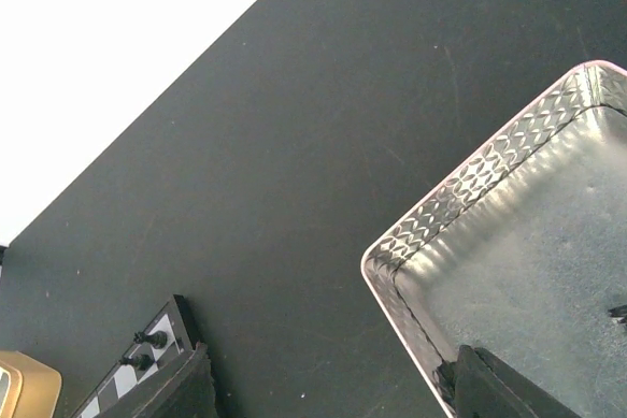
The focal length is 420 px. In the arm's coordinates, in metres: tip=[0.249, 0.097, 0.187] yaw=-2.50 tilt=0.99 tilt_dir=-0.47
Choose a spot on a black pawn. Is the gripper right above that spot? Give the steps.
Black pawn: at (157, 339)
Going straight down, the gripper lands at: (513, 388)
Error right in the picture ≈ -0.300 m
Error up in the picture ≈ 0.046 m
Picture right, in the arm's axes = (cos(yaw), sin(yaw)) = (cos(-2.50), sin(-2.50)) = (-0.801, -0.598)
Picture up, in the arm's axes = (-sin(yaw), cos(yaw)) = (0.598, -0.801)
Move = error right × picture right + error up × picture up = -0.300 × (-0.801, -0.598) + 0.046 × (0.598, -0.801) = (0.268, 0.143) m
New position = tip + move = (0.249, 0.097) + (0.268, 0.143) = (0.517, 0.240) m
Distance to move = √(0.268² + 0.143²) = 0.304 m
Lined up (within 0.02 m)? 0.304 ≥ 0.02, so no
